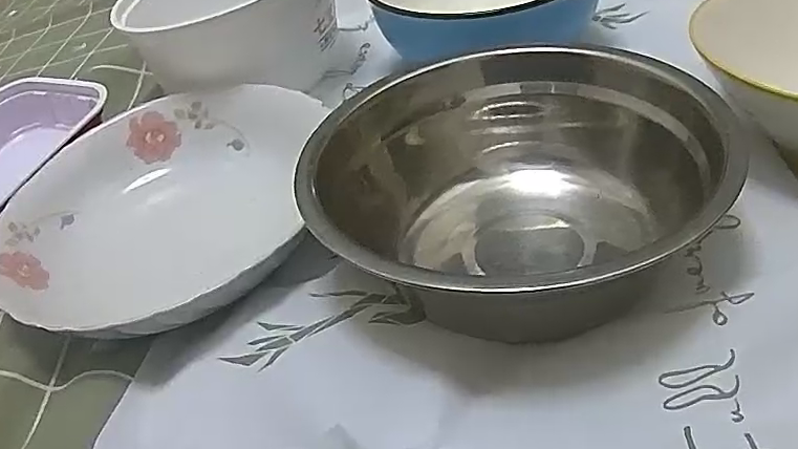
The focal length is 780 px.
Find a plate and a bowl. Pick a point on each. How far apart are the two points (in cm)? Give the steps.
Plate: pixel (162, 214), depth: about 38.8 cm
Bowl: pixel (517, 190), depth: about 35.7 cm
Difference across the image: about 18.7 cm
Depth difference = 38.8 - 35.7 = 3.1 cm
Straight-line distance = sqrt(difference across the image^2 + depth difference^2) = sqrt(18.7^2 + 3.1^2) = 19.0 cm
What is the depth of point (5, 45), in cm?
65.2
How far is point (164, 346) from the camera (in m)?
0.315
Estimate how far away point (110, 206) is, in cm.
39.7
